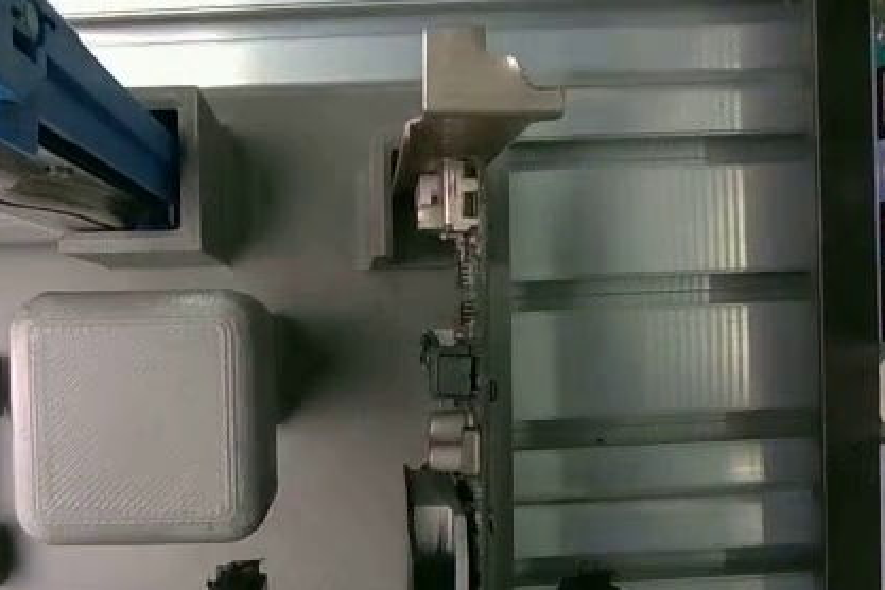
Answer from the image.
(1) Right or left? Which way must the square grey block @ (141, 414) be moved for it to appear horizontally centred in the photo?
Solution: right
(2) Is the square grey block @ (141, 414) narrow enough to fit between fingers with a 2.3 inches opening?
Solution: yes
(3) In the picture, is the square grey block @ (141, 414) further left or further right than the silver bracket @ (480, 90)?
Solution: left
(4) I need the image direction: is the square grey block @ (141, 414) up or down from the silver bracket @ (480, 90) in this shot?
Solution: down
